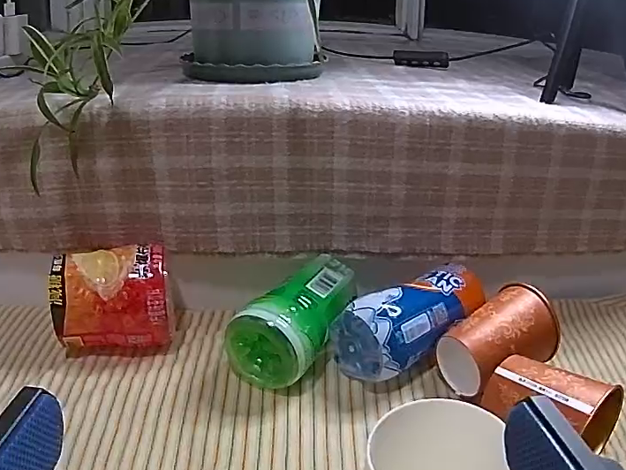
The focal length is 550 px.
<question>Would a block dropped immediately to the image-right of the red snack pack crowd the space between the red snack pack and the blue-and-orange can at <405, 326>?</question>
<answer>yes</answer>
<question>Scanning the photo from the right edge inward, does the blue-and-orange can at <405, 326> show up later than the red snack pack?</question>
<answer>no</answer>
